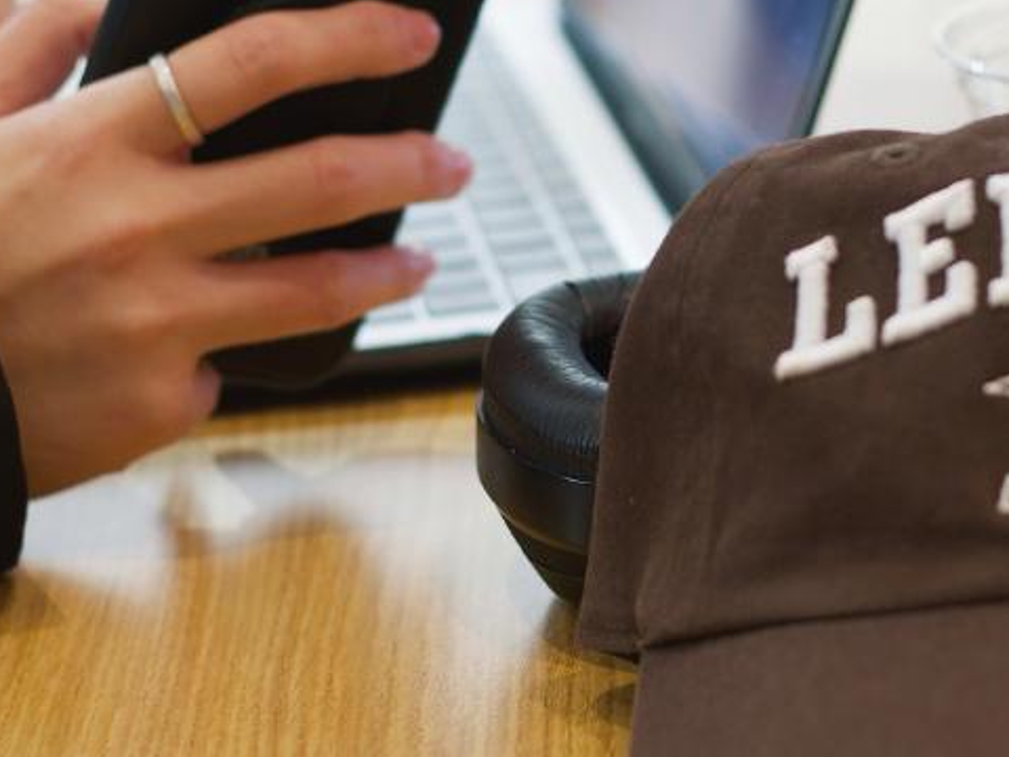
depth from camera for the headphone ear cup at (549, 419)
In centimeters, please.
65.8

